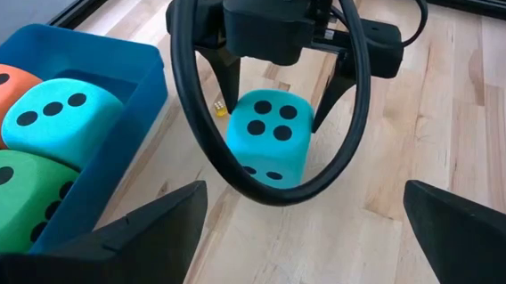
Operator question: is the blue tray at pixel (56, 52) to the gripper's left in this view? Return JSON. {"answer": true}
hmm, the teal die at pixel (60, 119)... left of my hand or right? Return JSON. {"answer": "left"}
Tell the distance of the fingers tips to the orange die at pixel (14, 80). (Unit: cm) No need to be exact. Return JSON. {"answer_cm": 34}
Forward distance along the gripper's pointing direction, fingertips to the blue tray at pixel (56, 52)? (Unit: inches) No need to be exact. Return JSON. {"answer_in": 12}
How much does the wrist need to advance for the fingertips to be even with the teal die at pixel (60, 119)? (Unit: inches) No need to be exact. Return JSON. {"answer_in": 6}
